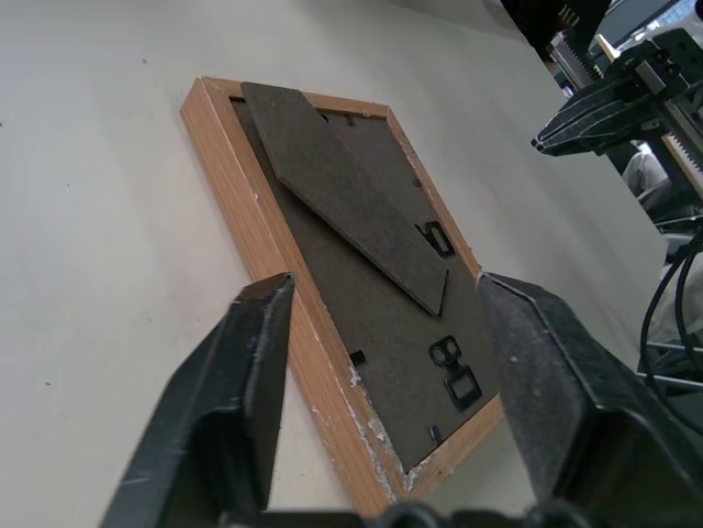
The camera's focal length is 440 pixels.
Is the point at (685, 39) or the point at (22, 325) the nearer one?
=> The point at (22, 325) is closer to the camera.
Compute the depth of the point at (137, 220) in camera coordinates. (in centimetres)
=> I'd say 15.4 cm.
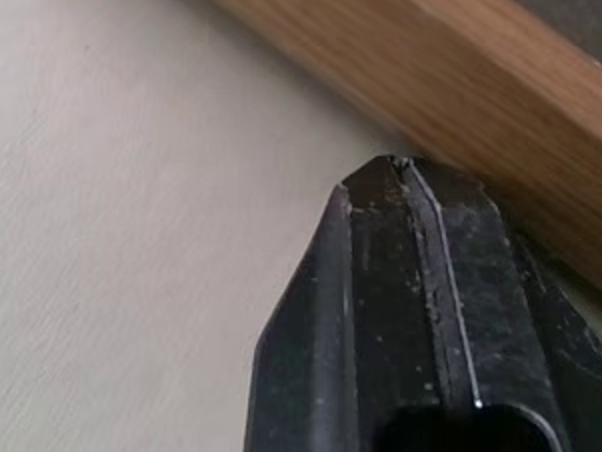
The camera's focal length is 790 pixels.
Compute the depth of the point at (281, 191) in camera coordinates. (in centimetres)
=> I'd say 10.2 cm.
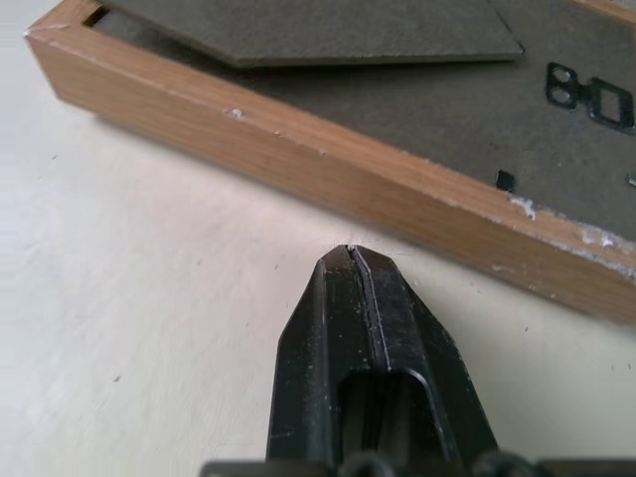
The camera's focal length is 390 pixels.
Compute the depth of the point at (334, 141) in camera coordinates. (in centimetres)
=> I'd say 9.0 cm.
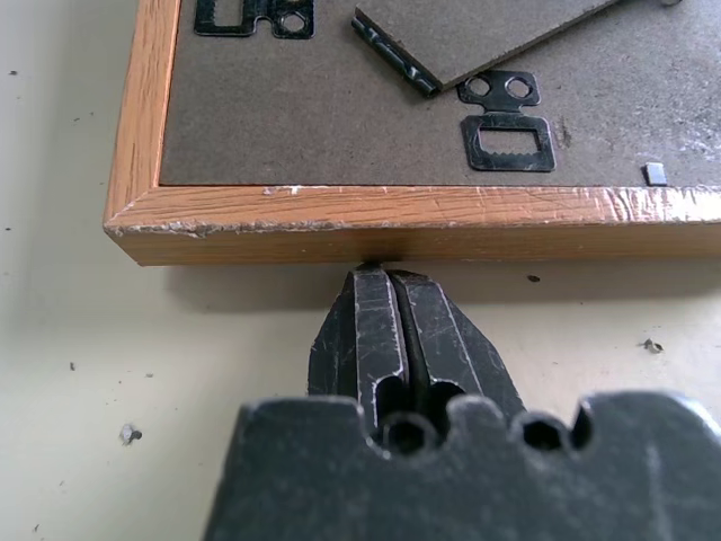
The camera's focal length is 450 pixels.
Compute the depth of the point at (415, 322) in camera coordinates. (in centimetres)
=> I'd say 7.3 cm.
